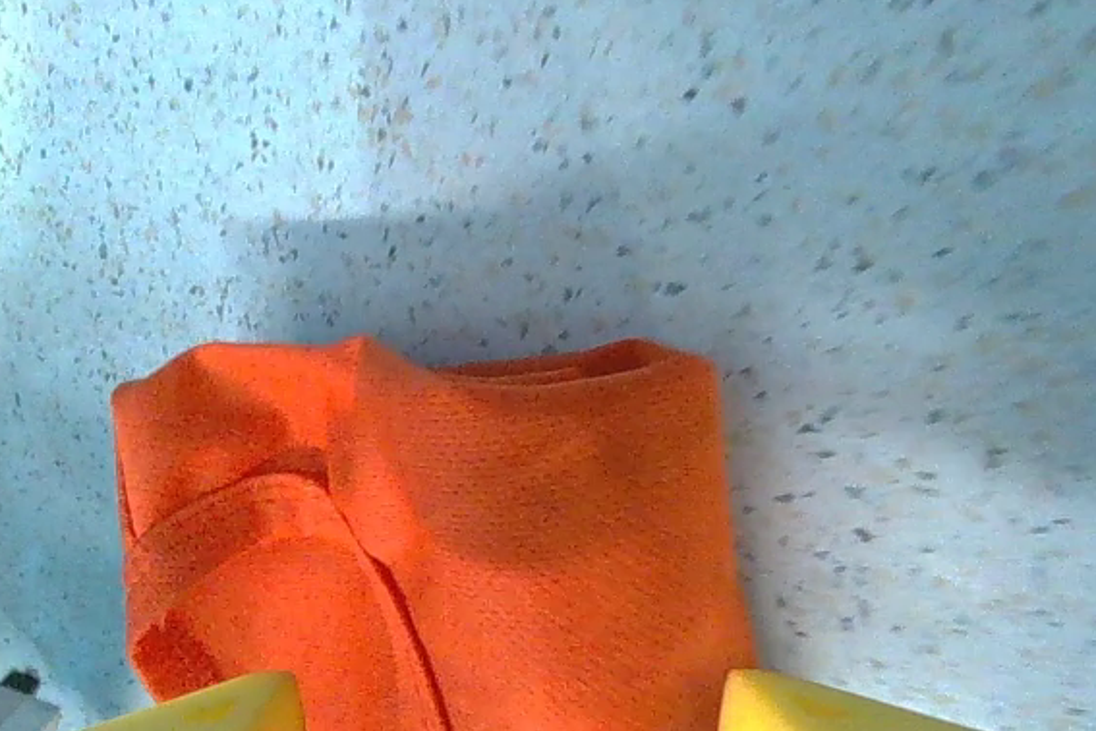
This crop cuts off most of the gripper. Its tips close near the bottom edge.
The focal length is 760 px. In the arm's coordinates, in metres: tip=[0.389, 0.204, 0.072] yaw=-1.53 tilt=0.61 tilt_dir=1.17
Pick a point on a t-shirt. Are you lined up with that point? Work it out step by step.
T-shirt: at (517, 538)
Where the gripper would land, going straight down: (589, 638)
Gap right in the image ≈ -0.011 m
Gap up in the image ≈ 0.013 m
Image right, in the arm's axes = (cos(yaw), sin(yaw)) = (cos(-1.53), sin(-1.53)) = (0.041, -0.999)
Image up, in the arm's axes = (-sin(yaw), cos(yaw)) = (0.999, 0.041)
Move = gap right * image right + gap up * image up = -0.011 * (0.041, -0.999) + 0.013 * (0.999, 0.041) = (0.013, 0.012) m
Target = tip + move = (0.389, 0.204) + (0.013, 0.012) = (0.402, 0.216) m
Distance to move = sqrt(0.013^2 + 0.012^2) = 0.018 m
Lined up (within 0.02 m)? 0.018 < 0.02, so yes
